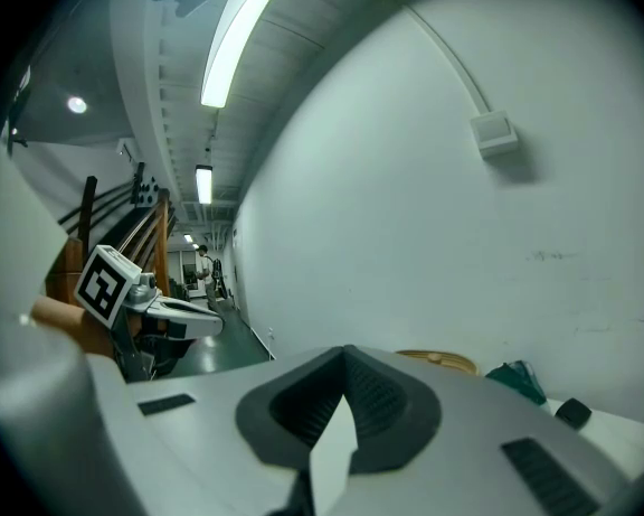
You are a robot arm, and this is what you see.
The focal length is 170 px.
Query: Between pixel (330,225) and pixel (350,222), what's closest to the camera? Reply in plain English.
Result: Closer: pixel (350,222)
Query: How much distance separates the camera from pixel (417,177)? Reply in plain English.
Result: About 15.5 inches.
Query: distance from camera to pixel (329,121)? Reply in plain English.
Result: Depth: 27.9 inches.
Query: Compared with pixel (451,306), is pixel (212,210) closer to the camera?
Result: no
Query: What distance is pixel (339,210) from the camera at? Reply in plain English.
Result: Close to 26.7 inches.
Query: How far do you reckon pixel (339,210) is from pixel (350,222)? Reply in plain English.
Result: Close to 3.4 inches.
Query: How far do you reckon pixel (417,177) is from pixel (212,210)? Reply in plain English.
Result: I get 154.7 inches.
